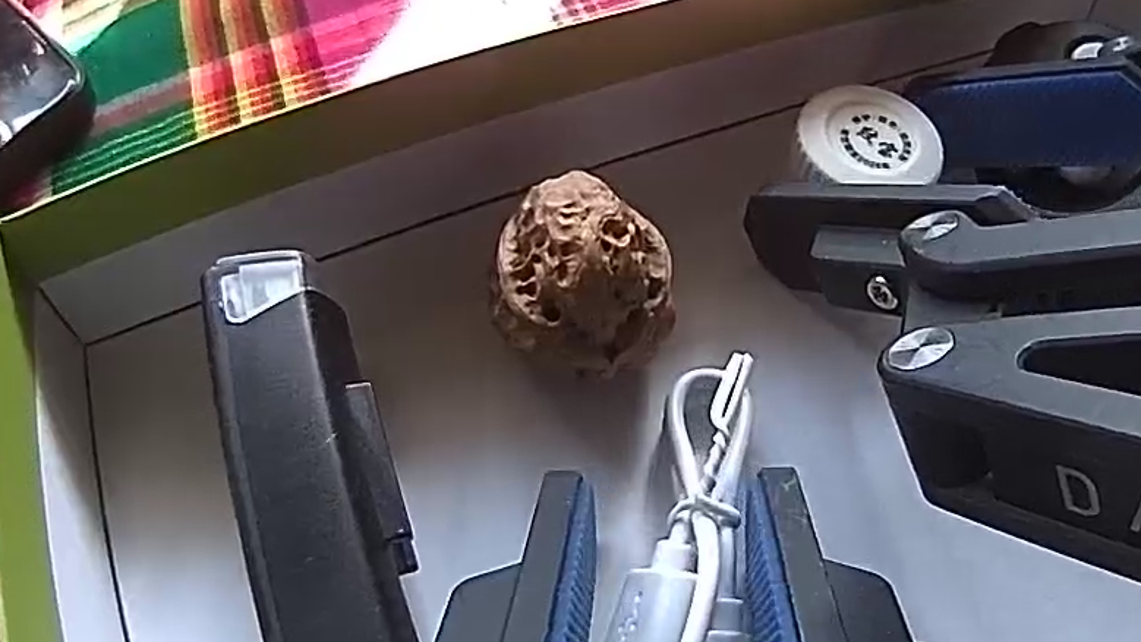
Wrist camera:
If I push the black lighter at (300, 475) from its right side, will it move away from the centre or toward the centre of the photo?
away from the centre
A point further along the ray from the walnut at (582, 295) past the black lighter at (300, 475) lies on which side of the black lighter at (300, 475), left or right?
left
